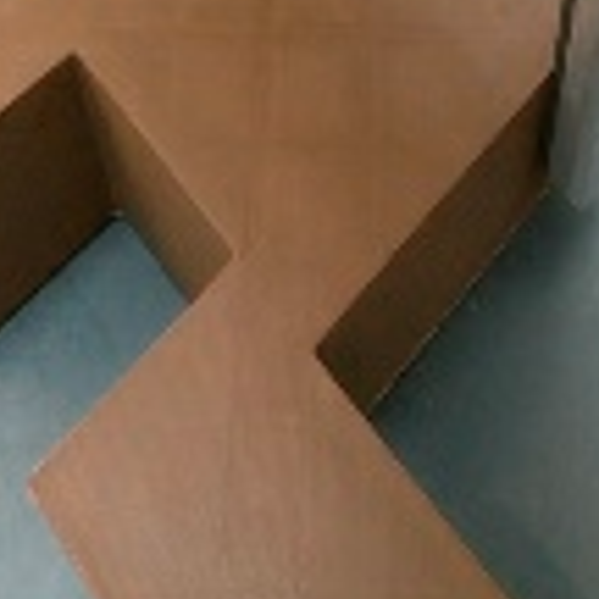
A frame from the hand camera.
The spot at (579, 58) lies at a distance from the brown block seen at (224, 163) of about 2.0 inches.
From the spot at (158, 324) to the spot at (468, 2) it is 2.4 inches.
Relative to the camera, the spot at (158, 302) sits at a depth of 5.5 inches.
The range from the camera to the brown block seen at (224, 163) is 4.7 inches.
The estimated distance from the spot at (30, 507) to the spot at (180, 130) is 1.8 inches.
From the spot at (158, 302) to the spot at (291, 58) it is 1.4 inches.
